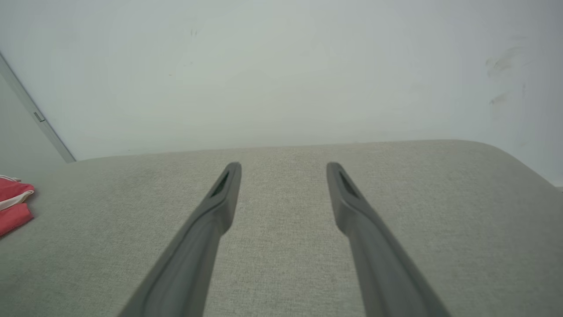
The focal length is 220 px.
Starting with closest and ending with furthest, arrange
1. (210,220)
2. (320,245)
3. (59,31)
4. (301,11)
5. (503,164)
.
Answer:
1. (210,220)
2. (320,245)
3. (503,164)
4. (301,11)
5. (59,31)

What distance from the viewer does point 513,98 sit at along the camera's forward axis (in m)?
0.509

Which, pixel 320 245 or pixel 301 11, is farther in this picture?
pixel 301 11

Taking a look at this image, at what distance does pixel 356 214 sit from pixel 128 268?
300 millimetres

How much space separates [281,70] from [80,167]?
575 mm

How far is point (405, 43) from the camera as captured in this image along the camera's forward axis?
0.483 m

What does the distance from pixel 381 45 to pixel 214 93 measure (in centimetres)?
43.9

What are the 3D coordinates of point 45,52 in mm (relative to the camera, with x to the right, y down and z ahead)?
(-700, -309, 596)

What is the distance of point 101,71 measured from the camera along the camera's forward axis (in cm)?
60.7

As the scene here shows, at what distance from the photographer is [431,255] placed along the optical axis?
8.82 inches

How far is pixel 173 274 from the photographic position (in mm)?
58

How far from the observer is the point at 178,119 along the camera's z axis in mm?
658

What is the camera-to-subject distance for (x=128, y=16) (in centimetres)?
52.3

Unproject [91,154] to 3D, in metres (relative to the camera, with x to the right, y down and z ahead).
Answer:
(-0.710, -0.007, 0.784)

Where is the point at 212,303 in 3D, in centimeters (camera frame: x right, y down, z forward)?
(-6.7, 14.7, 21.1)

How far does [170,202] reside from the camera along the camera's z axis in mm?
343

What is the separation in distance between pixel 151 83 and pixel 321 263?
2.126 feet

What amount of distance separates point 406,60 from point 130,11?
68.8cm

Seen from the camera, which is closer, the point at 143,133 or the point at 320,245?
the point at 320,245

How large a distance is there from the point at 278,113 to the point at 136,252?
1.484ft

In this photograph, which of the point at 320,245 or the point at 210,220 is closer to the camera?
the point at 210,220

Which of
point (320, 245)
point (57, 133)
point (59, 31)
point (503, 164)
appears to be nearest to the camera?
point (320, 245)

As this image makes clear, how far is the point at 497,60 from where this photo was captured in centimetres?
47.4
